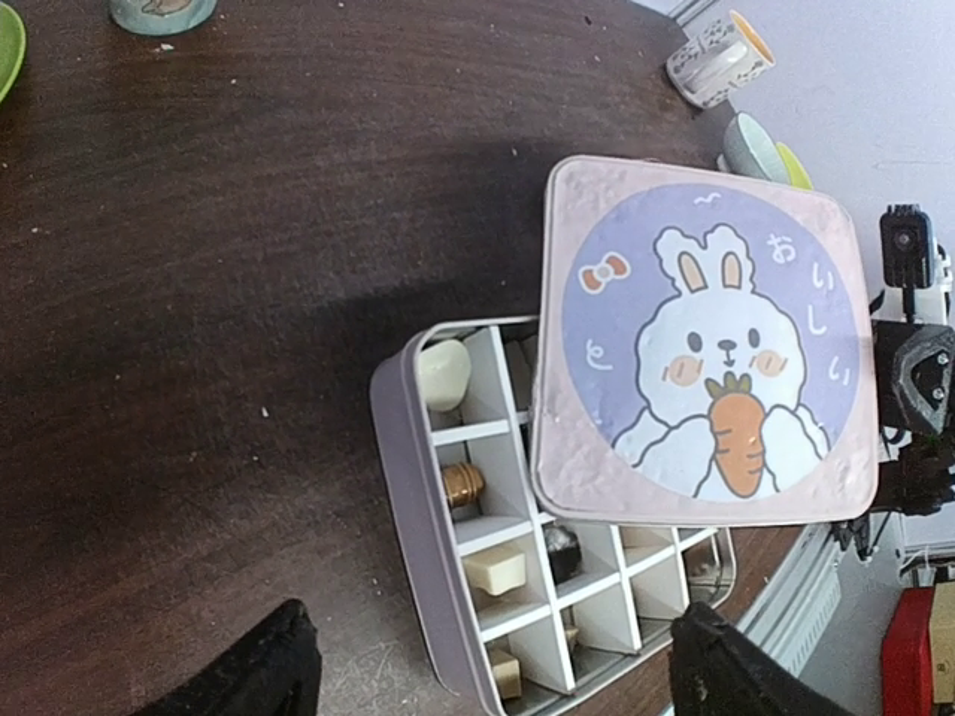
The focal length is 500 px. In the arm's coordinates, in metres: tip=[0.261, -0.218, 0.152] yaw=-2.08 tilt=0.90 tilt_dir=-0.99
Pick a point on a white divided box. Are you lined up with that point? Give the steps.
White divided box: pixel (672, 563)
Where the gripper would land if lowered straight down: (334, 578)
Gap right in the image ≈ 0.173 m
Gap up in the image ≈ 0.005 m
Image right, in the arm's axes = (cos(yaw), sin(yaw)) = (cos(-2.08), sin(-2.08)) = (-0.487, -0.873)
Image up, in the arm's axes = (-sin(yaw), cos(yaw)) = (0.873, -0.487)
Move = gap right × image right + gap up × image up = 0.173 × (-0.487, -0.873) + 0.005 × (0.873, -0.487) = (-0.080, -0.153) m
New position = tip + move = (0.261, -0.218) + (-0.080, -0.153) = (0.181, -0.371) m
Length of the move = √((-0.080)² + (-0.153)²) = 0.173 m
Lined up (within 0.02 m)? 0.173 ≥ 0.02, so no
